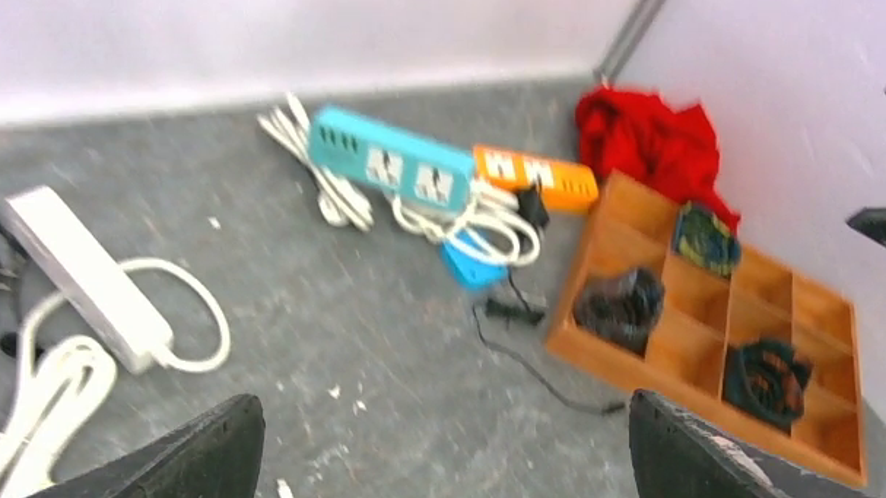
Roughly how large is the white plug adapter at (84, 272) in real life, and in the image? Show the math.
True size ~ 16.3 cm
Edge pixels: (16, 194), (155, 354)
Size in pixels = sqrt((155 - 16)**2 + (354 - 194)**2) = 212 px
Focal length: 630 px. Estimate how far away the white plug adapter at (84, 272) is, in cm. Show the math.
Depth = focal length * true size / size in pixels = 630 * 16.3 / 212 = 48.4 cm
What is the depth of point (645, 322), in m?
0.60
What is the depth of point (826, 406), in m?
0.69
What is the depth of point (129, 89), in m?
0.63
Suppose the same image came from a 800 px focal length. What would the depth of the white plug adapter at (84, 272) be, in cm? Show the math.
Depth = focal length * true size / size in pixels = 800 * 16.3 / 212 = 61.5 cm
